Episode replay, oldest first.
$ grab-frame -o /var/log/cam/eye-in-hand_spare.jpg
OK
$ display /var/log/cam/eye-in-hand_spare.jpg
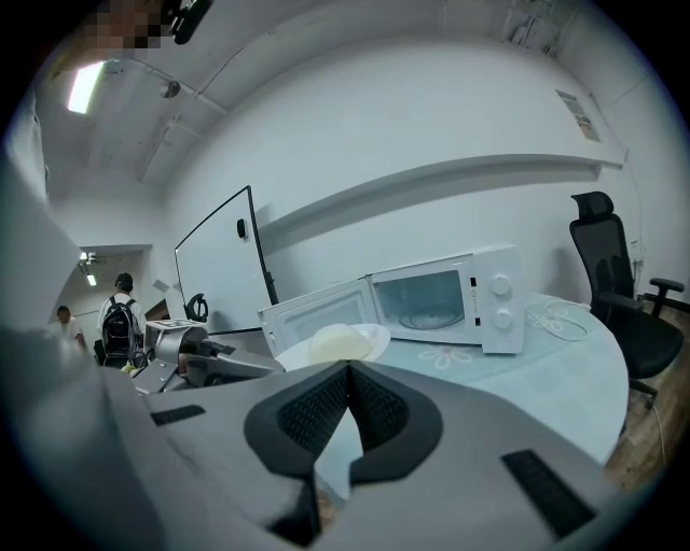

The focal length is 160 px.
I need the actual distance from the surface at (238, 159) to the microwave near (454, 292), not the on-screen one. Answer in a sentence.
That's roughly 70 in.
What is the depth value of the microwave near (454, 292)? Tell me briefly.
Maybe 23 in.
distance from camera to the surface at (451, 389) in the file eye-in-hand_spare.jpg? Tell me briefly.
2 in.
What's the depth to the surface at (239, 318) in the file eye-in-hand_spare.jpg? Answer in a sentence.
I'd estimate 38 in.
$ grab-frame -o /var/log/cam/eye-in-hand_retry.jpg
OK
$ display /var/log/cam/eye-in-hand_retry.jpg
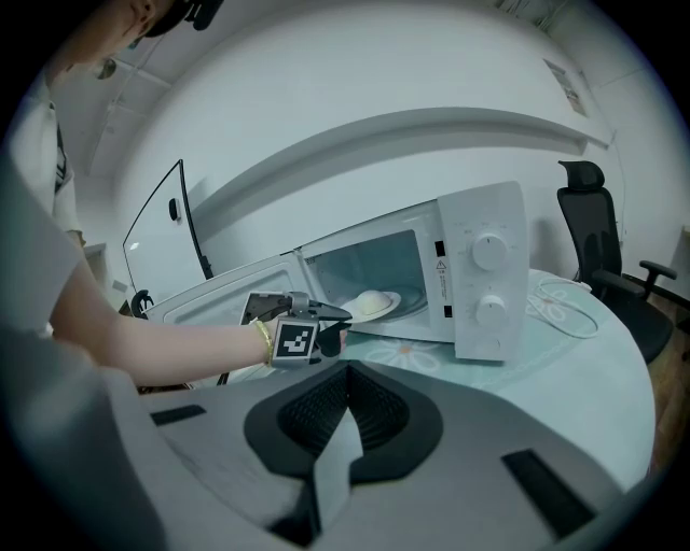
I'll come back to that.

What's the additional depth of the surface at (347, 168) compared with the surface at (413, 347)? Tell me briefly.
Approximately 17 in.
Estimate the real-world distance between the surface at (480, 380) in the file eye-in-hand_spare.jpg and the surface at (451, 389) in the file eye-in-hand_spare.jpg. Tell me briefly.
Straight line: 13 in.
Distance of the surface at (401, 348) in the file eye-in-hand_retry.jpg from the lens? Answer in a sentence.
The depth is 12 in.
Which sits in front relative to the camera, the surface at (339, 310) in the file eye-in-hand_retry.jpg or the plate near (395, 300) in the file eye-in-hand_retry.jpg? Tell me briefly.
The surface at (339, 310) in the file eye-in-hand_retry.jpg.
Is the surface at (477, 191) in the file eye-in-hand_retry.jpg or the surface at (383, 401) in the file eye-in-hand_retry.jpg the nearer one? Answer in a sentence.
The surface at (383, 401) in the file eye-in-hand_retry.jpg is nearer.
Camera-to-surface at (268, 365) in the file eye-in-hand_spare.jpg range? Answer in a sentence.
It's about 6 in away.
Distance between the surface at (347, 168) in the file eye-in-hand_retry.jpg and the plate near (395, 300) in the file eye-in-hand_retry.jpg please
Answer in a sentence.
The distance is about 28 in.
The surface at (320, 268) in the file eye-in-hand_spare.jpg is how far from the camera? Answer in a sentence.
It's about 43 in away.
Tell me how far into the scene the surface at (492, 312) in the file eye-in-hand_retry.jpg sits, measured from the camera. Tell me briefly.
Maybe 6 in.
